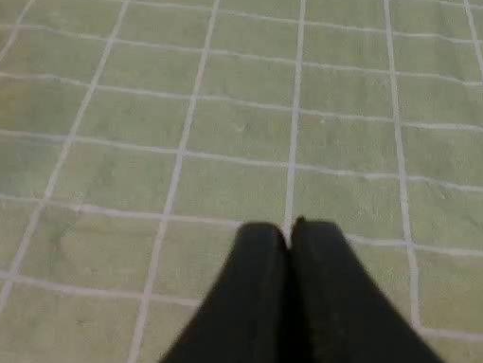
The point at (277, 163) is 0.0 cm above the work surface.
